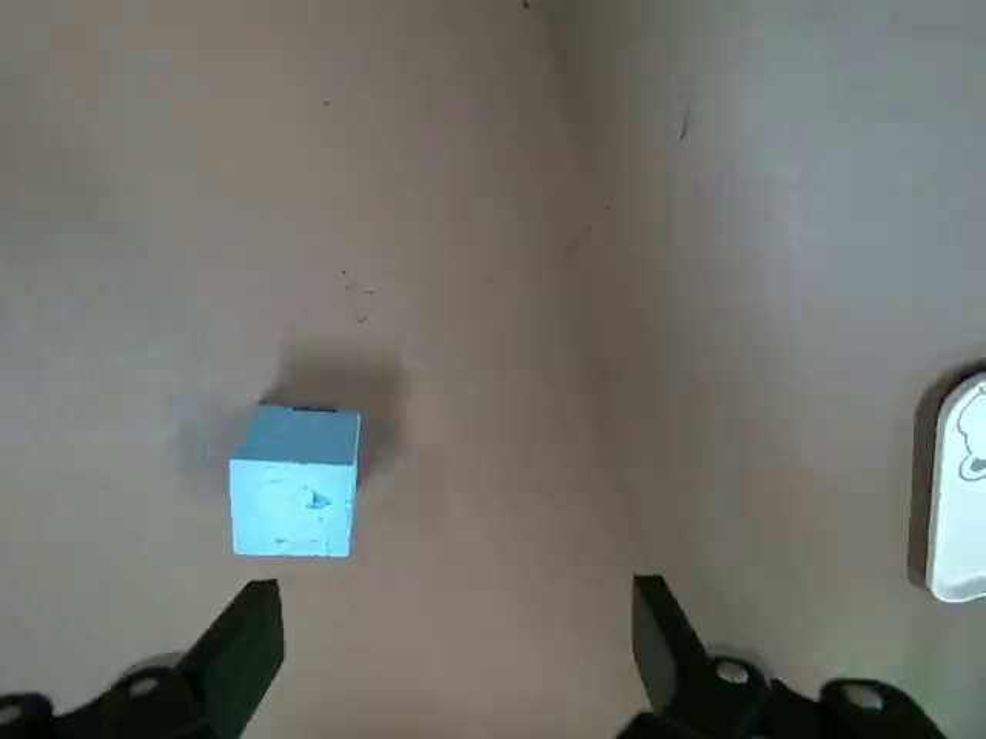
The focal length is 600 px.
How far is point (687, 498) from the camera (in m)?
0.42
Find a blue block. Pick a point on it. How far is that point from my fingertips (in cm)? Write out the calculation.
Where the fingertips would meet: at (462, 581), depth ≈ 15.6 cm
Blue block: at (298, 481), depth ≈ 30.9 cm
Forward = object depth − fingertip depth = 30.9 − 15.6 = 15.3 cm
Right of the fingertips ≈ -9.4 cm
Down from the fingertips ≈ 0.2 cm
Straight-line distance = √(forward² + right² + down²) = √(15.3² + (-9.4)² + 0.2²) = 18.0 cm
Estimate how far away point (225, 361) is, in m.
0.33
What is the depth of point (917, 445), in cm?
42.3
